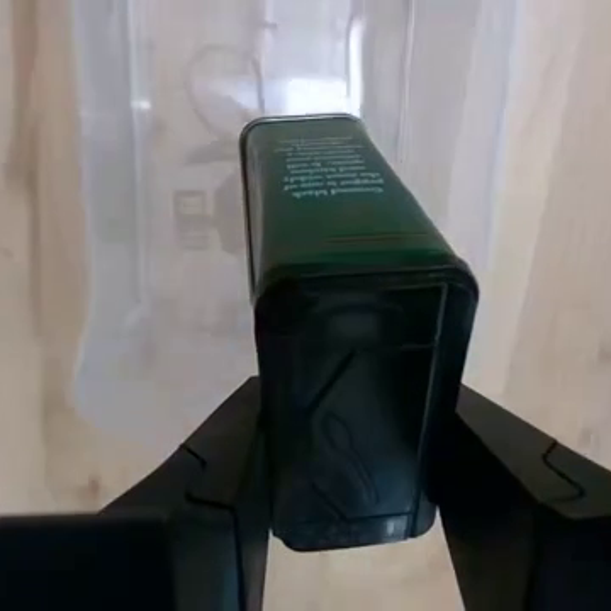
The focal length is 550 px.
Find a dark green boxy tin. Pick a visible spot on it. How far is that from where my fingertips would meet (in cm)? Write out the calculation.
Where the fingertips would meet: pixel (348, 401), depth ~ 10.9 cm
Dark green boxy tin: pixel (362, 280), depth ~ 7.2 cm
Forward = object depth - fingertip depth = 7.2 - 10.9 = -3.7 cm
Right of the fingertips ~ -0.2 cm
Down from the fingertips ~ -2.2 cm
Distance = sqrt(forward**2 + right**2 + down**2) = sqrt((-3.7)**2 + (-0.2)**2 + (-2.2)**2) = 4.3 cm
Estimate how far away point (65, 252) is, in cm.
25.1
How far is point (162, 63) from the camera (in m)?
0.232
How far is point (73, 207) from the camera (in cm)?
24.5
